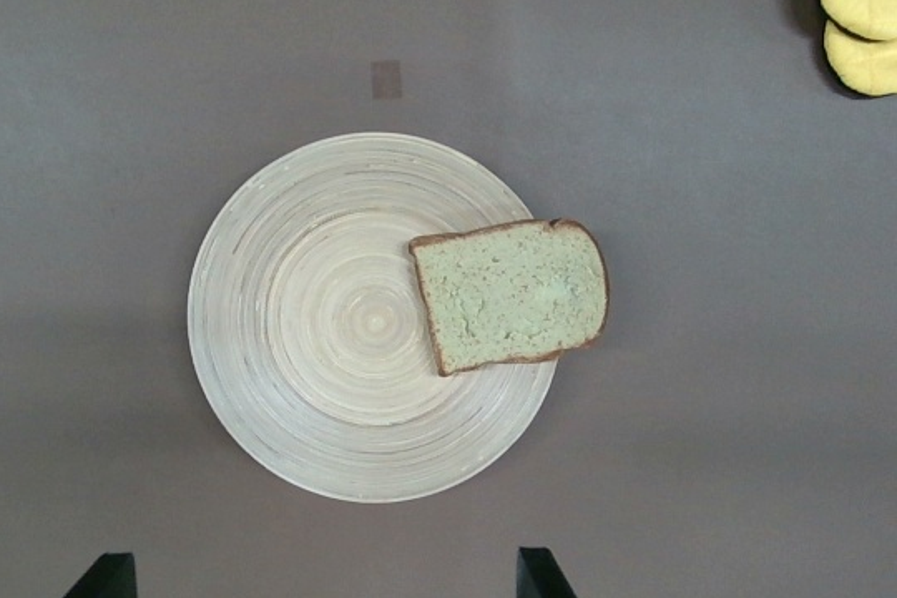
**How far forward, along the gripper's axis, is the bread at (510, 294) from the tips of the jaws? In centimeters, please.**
About 33.9 cm.

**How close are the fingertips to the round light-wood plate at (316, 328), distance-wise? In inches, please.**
About 15.2 in.

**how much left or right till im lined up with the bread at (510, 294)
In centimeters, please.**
11.8 cm to the right.

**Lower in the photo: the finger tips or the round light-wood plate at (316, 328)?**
The finger tips.

